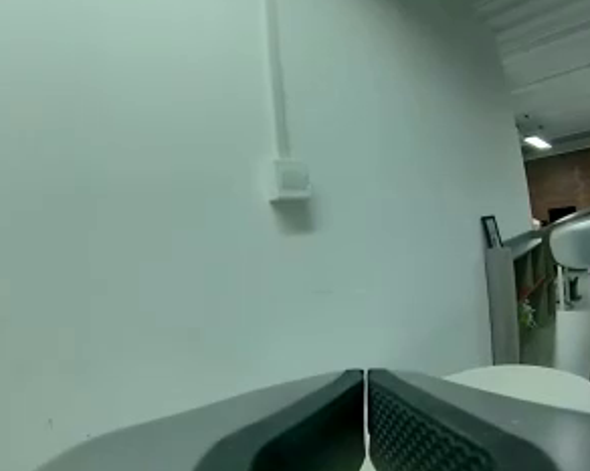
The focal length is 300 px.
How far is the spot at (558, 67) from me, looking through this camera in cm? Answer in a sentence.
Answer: The spot at (558, 67) lies at roughly 206.1 cm from the camera.
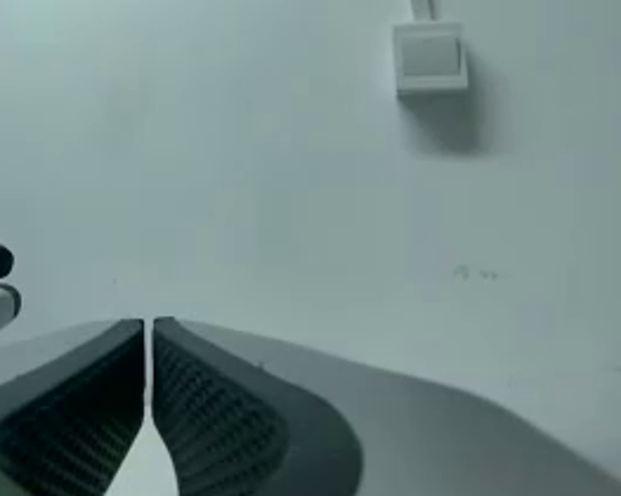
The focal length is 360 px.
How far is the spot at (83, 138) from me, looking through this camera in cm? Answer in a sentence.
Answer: The spot at (83, 138) lies at roughly 55.3 cm from the camera.
